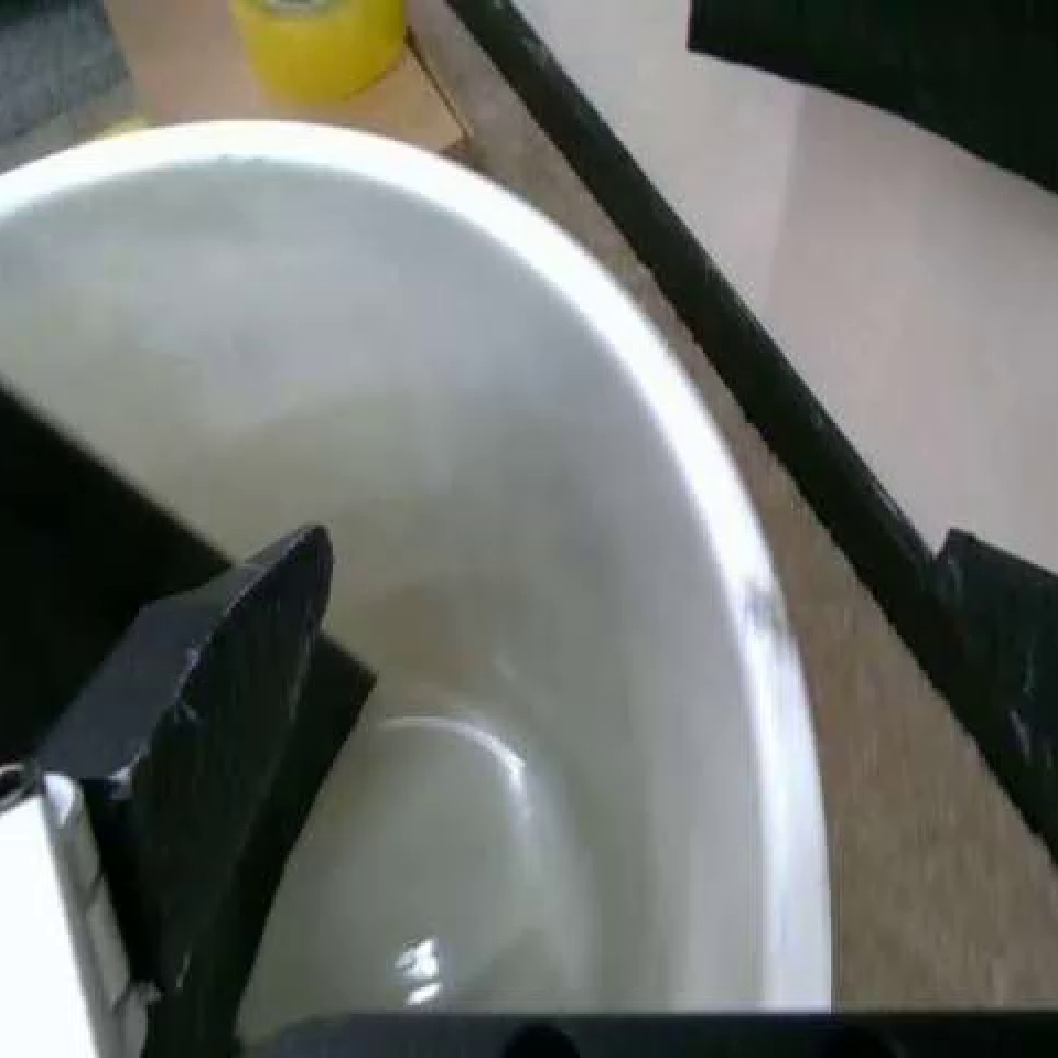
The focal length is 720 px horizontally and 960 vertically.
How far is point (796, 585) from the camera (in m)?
0.424
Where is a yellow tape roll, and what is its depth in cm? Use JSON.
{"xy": [314, 49], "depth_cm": 48.0}
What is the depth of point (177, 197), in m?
0.181
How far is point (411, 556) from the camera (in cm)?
23.4
